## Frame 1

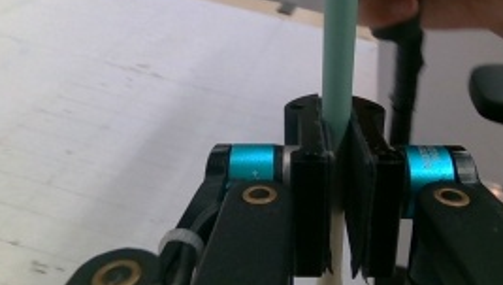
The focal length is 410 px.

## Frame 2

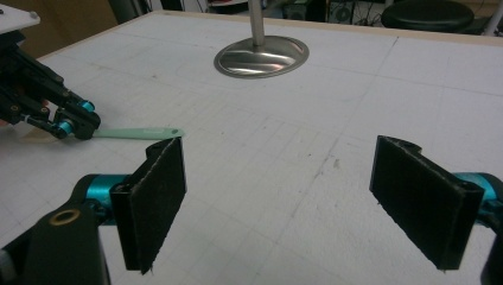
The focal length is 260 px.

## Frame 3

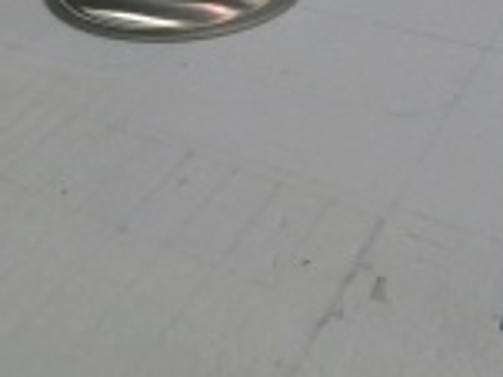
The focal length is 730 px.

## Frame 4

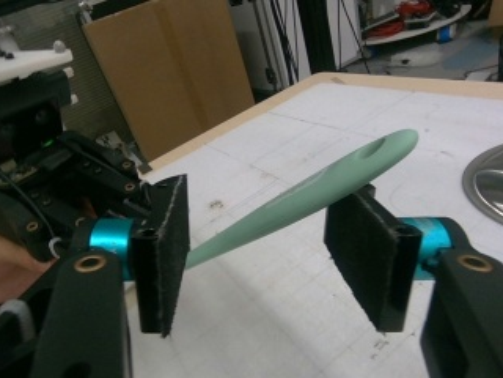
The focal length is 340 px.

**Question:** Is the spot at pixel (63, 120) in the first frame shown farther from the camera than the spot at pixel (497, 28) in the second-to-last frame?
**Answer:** No.

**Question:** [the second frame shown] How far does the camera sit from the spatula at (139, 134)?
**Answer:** About 11 inches.

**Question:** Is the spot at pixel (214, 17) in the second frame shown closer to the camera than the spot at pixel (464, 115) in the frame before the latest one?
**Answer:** No.

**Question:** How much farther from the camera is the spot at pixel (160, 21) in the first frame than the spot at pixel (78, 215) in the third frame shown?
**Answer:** 7 inches.

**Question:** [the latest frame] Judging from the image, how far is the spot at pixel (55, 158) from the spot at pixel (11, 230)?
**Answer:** About 2 inches.

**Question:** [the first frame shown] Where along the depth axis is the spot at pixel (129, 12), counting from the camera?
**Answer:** About 18 inches.

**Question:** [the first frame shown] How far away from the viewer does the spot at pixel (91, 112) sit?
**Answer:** About 12 inches.

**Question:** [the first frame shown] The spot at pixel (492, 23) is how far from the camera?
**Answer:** About 8 inches.

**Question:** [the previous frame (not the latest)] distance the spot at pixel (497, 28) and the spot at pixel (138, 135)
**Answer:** About 7 inches.

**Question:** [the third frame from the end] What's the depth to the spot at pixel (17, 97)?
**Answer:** About 10 inches.

